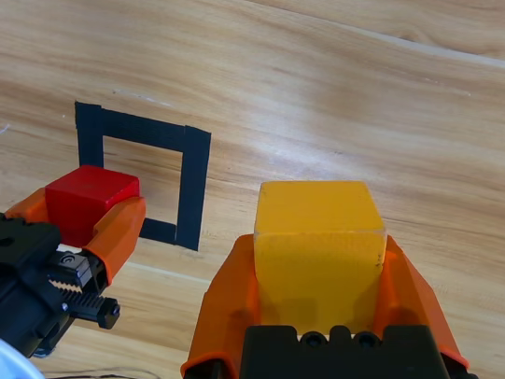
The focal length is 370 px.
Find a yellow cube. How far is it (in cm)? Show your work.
Pixel: (320, 231)
Edges: (255, 257), (383, 257)
Size in pixels = 383 - 255 = 128 px
True size ≈ 4.0 cm
Depth = focal length × true size / size in pixels = 370 × 4.0 / 128 = 11.6 cm
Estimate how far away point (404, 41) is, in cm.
22.8
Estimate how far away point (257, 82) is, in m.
0.247
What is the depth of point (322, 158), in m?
0.266
